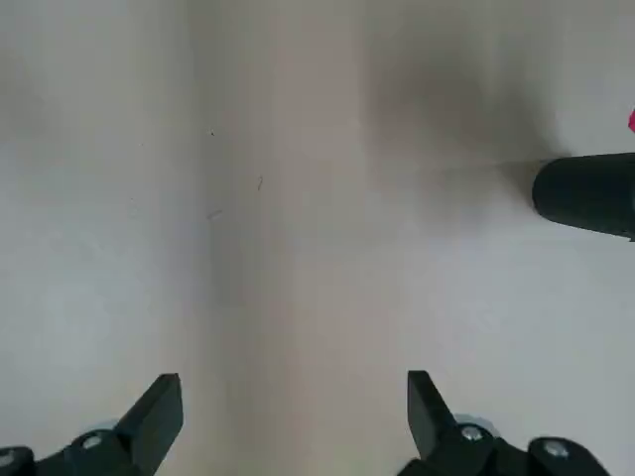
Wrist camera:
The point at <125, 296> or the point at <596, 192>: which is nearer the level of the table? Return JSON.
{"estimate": "point at <125, 296>"}

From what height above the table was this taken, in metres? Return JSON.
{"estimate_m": 0.559}

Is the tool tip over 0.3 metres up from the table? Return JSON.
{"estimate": true}

